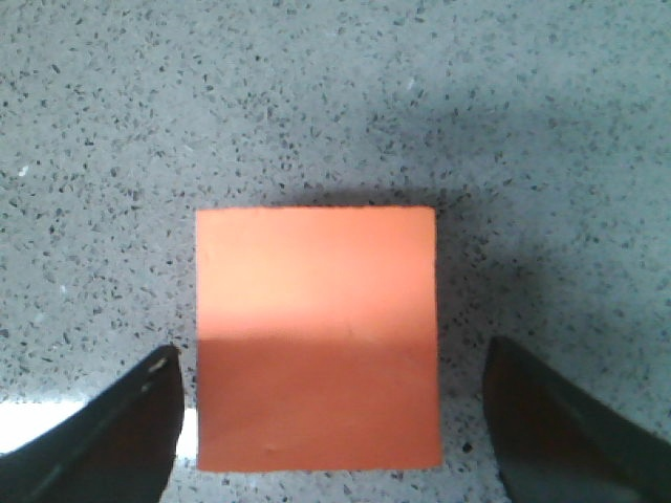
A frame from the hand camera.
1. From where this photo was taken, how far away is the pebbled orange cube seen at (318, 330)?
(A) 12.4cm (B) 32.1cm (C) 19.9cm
A
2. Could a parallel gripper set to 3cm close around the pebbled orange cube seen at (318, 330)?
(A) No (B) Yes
A
